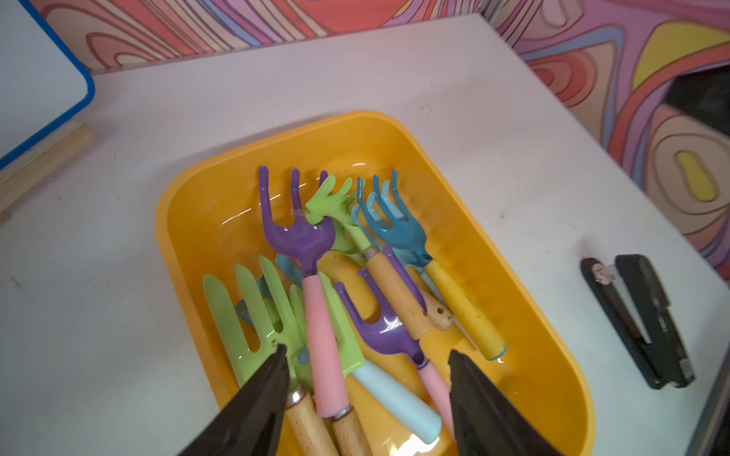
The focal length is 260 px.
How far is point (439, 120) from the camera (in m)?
0.410
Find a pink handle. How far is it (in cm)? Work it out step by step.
Pixel: (328, 379)
Edge pixels: (308, 348), (336, 343)
Apparent size = sqrt((336 - 308)**2 + (348 - 343)**2) = 28 px
Actual size ~ 2.3 cm
Depth = focal length * actual size / apparent size = 260 * 2.3 / 28 = 21.4 cm
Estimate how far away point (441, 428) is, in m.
0.222
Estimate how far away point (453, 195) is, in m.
0.268
